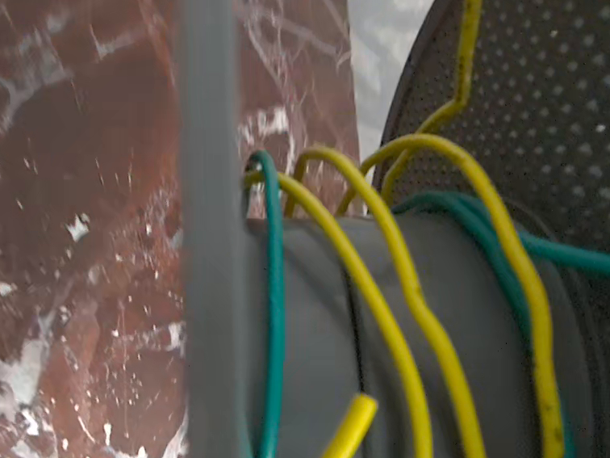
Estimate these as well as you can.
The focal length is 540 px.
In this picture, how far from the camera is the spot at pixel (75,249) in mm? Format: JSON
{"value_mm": 259}
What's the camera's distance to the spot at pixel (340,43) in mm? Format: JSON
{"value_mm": 597}
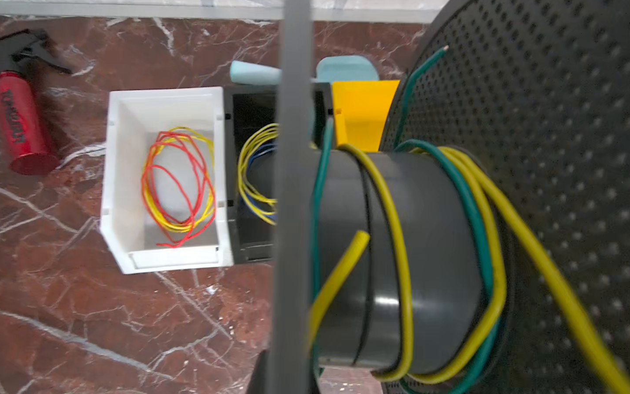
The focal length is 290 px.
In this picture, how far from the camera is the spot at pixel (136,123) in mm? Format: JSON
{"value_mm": 321}
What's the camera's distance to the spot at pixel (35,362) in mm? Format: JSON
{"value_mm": 297}
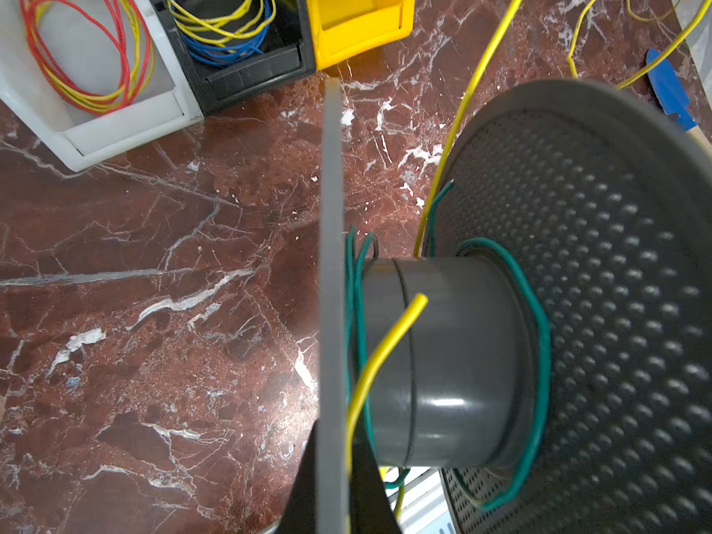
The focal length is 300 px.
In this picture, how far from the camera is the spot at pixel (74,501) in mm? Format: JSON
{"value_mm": 259}
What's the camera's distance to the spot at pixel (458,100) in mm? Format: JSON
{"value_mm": 380}
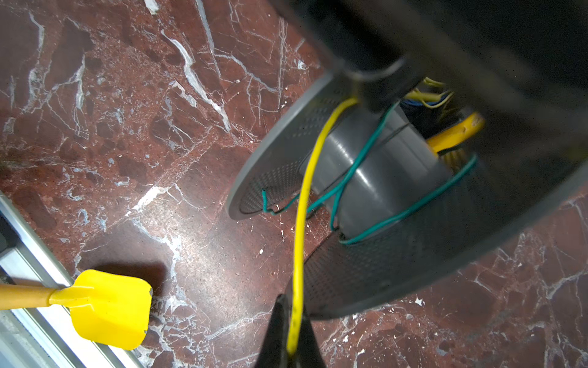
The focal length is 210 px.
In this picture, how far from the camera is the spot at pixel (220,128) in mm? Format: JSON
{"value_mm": 245}
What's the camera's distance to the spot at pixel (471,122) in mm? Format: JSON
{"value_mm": 197}
